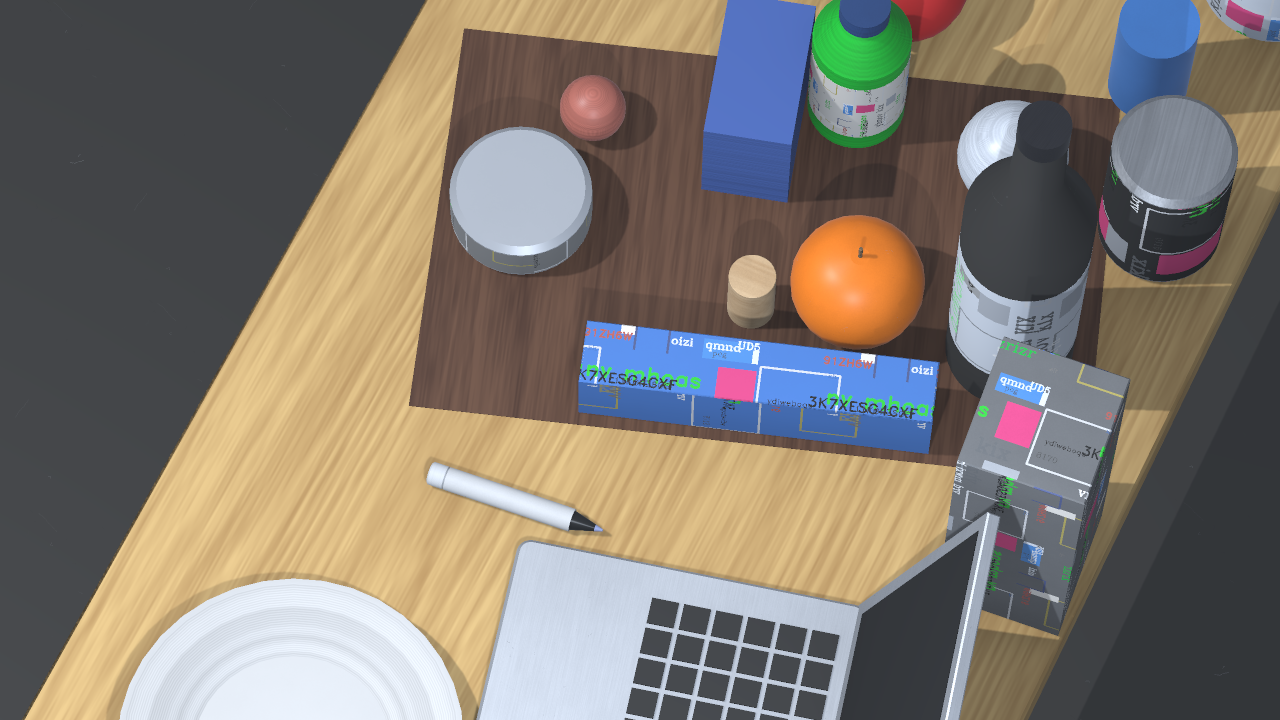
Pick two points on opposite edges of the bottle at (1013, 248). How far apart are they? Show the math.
True size ≈ 7.5 cm
Edge pixels: (959, 239), (1089, 263)
Size in the image = √((1089 - 959)² + (263 - 239)²) = 132 px
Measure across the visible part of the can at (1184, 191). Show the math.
True size ≈ 7.3 cm
Edge pixels: (1106, 176), (1228, 200)
Size in the image = √((1228 - 1106)² + (200 - 176)²) = 124 px
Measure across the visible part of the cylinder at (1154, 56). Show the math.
True size ≈ 4.7 cm
Edge pixels: (1114, 49), (1192, 63)
Size in the image = √((1192 - 1114)² + (63 - 49)²) = 79 px
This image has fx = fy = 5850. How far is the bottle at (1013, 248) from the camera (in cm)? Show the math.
Depth = focal length · true size / size in the image = 5850 · 7.5 / 132 = 332.4 cm
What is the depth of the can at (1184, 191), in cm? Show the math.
Depth = focal length · true size / size in the image = 5850 · 7.3 / 124 = 344.4 cm
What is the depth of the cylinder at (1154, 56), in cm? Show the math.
Depth = focal length · true size / size in the image = 5850 · 4.7 / 79 = 348.0 cm
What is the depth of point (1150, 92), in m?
3.509
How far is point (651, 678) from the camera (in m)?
3.382
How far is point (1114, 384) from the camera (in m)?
3.253
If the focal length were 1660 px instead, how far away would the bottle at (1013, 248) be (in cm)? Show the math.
Depth = focal length · true size / size in the image = 1660 · 7.5 / 132 = 94.3 cm
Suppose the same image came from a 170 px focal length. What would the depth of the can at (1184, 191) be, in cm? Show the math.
Depth = focal length · true size / size in the image = 170 · 7.3 / 124 = 10.0 cm
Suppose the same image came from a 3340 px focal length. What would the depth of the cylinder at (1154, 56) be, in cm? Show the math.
Depth = focal length · true size / size in the image = 3340 · 4.7 / 79 = 198.7 cm
